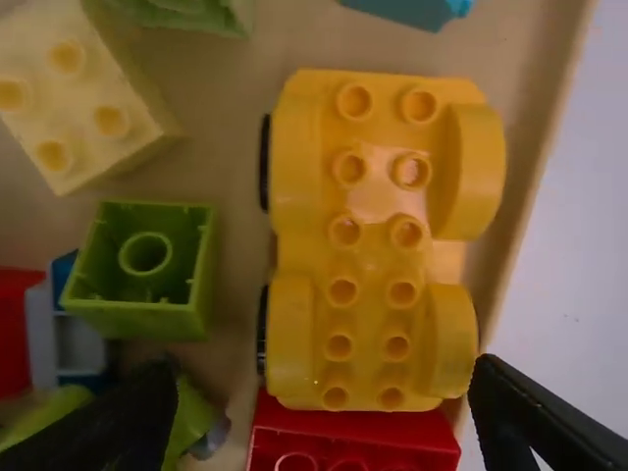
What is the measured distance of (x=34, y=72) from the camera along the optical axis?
0.090 m

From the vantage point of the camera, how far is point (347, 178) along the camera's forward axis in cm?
9.4

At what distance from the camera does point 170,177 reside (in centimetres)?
11.8

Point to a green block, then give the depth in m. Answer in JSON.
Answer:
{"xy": [143, 271], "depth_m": 0.106}

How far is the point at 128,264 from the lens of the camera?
0.328 ft

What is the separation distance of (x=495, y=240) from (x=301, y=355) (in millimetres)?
74

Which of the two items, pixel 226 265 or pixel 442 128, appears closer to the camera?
pixel 442 128

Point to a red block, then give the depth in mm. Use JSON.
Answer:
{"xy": [353, 442], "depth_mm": 113}

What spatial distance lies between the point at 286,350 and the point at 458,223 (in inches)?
2.09

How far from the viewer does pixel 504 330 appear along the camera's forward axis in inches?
5.40

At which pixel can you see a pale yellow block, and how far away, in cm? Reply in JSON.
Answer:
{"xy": [83, 97], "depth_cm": 9.2}

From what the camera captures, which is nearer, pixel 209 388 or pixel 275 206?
pixel 275 206

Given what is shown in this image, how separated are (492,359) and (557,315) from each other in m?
0.067

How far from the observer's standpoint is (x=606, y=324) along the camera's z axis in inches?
5.43

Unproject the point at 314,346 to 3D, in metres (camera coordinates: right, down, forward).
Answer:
(-0.002, 0.028, 0.100)

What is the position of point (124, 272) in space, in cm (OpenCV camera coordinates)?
(-5.5, 0.9, 10.6)

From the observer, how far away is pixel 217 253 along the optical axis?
117mm

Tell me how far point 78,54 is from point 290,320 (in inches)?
3.19

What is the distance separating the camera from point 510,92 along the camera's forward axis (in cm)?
11.5

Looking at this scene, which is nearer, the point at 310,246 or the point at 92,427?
the point at 92,427
